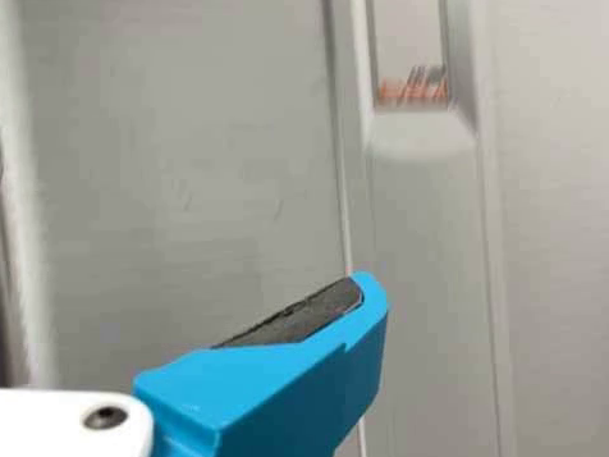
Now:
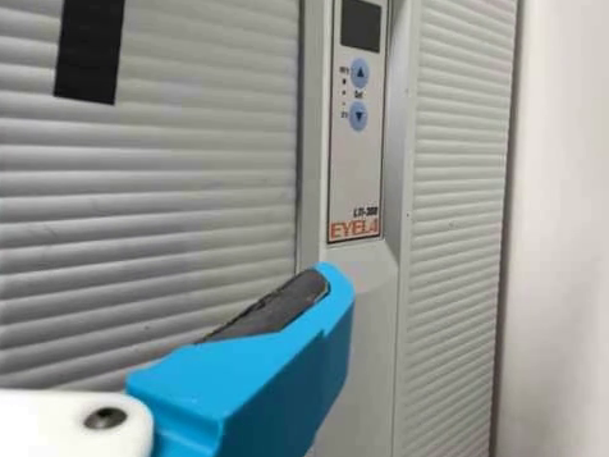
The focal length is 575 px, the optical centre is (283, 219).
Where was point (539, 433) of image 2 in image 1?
out of view
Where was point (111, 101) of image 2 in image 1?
out of view
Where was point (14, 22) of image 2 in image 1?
out of view
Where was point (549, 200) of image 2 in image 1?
out of view
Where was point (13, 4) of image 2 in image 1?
out of view
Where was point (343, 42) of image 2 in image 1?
out of view
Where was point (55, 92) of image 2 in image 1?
out of view
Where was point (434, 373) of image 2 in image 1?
[547, 270]
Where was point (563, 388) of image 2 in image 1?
out of view
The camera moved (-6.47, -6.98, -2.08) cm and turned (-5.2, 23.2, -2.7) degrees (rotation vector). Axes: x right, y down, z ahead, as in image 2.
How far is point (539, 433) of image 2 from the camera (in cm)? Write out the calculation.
In image 1: out of view, so can't triangulate
Estimated depth ≈ 30.0 cm
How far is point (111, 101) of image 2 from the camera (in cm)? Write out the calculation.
In image 1: out of view, so can't triangulate
Estimated depth ≈ 15.5 cm
